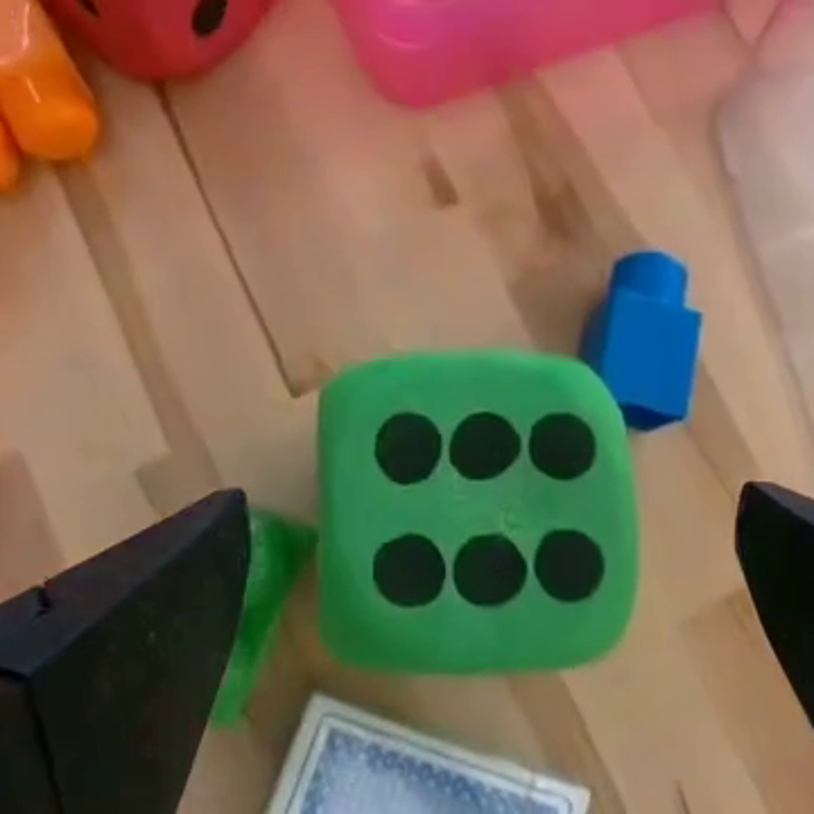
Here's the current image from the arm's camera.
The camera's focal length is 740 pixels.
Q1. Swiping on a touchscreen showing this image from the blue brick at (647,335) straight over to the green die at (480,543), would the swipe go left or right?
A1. left

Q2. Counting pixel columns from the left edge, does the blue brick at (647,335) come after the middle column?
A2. yes

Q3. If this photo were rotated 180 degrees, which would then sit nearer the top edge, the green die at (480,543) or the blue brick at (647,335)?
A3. the green die

